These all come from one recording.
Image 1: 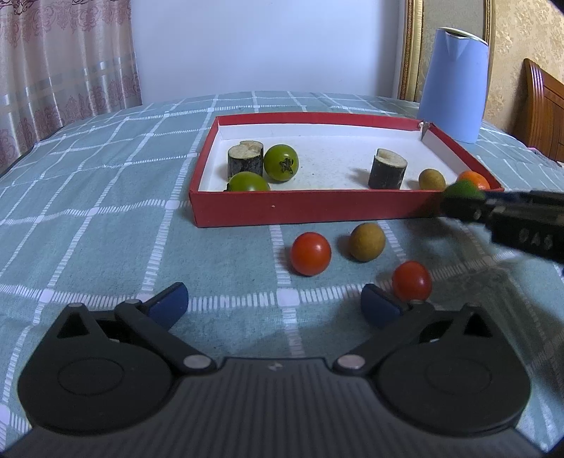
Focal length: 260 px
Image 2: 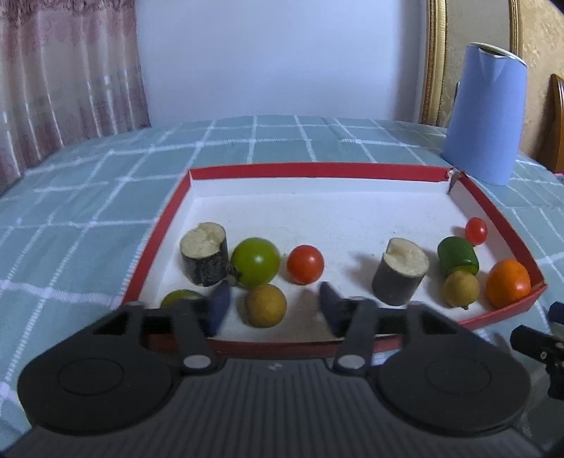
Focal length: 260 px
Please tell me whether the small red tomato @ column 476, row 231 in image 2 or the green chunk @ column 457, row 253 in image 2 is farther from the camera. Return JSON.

{"value": "small red tomato"}

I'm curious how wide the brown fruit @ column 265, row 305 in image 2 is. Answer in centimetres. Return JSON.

{"value_cm": 2.5}

